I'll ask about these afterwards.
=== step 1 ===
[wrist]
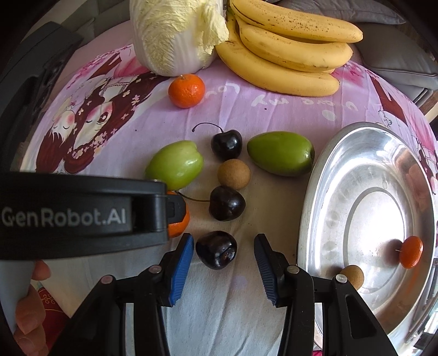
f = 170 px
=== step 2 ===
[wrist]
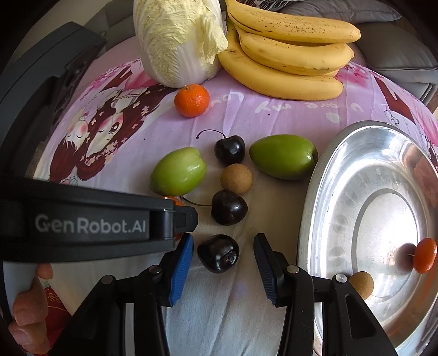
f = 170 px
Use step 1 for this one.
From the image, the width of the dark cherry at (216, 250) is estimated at 2.9 cm.
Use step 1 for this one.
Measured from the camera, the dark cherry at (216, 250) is 11.3 cm away.
